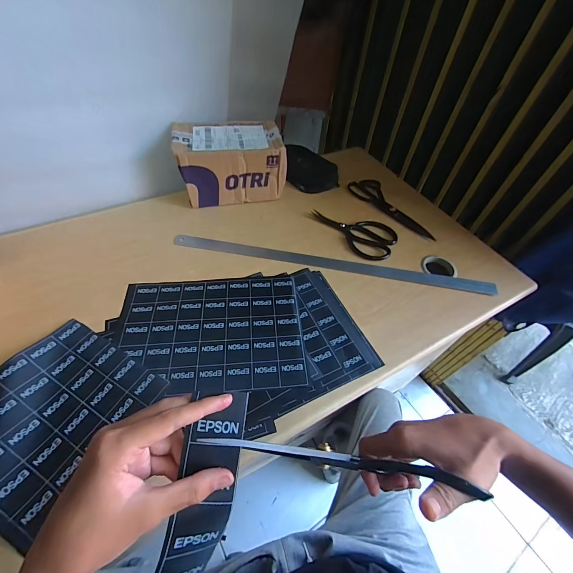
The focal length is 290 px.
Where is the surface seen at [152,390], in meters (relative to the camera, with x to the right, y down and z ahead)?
(-0.189, 0.147, 0.410)

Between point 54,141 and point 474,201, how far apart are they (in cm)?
99.0

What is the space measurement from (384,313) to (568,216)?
496mm

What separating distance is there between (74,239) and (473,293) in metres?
0.781

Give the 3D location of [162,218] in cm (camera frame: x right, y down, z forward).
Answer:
(-26.6, -14.5, 62.4)

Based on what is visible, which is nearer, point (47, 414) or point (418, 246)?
point (47, 414)

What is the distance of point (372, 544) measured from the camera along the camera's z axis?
46.4 cm

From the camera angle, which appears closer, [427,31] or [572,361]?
[427,31]

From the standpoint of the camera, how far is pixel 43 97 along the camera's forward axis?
0.546 metres

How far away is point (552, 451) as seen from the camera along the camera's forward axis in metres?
1.063

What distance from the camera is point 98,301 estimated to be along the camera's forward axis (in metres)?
0.498

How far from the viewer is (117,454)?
0.189 metres

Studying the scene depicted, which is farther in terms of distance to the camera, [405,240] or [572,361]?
[572,361]

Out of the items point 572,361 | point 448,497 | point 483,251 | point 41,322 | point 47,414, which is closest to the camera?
point 448,497

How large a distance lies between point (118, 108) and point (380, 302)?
0.697 metres

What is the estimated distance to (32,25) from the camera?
0.493 meters

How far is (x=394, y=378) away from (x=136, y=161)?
88.0 centimetres

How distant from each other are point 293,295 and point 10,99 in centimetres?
60.2

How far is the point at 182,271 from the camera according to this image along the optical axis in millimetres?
551

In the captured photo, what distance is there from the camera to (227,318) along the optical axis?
1.592 ft

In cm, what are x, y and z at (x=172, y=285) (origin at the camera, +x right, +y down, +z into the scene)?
(-20.6, -0.2, 52.6)

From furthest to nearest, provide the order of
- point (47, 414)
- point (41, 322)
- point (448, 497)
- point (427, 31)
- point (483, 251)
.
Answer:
point (427, 31), point (483, 251), point (41, 322), point (47, 414), point (448, 497)

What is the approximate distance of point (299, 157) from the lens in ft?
2.501
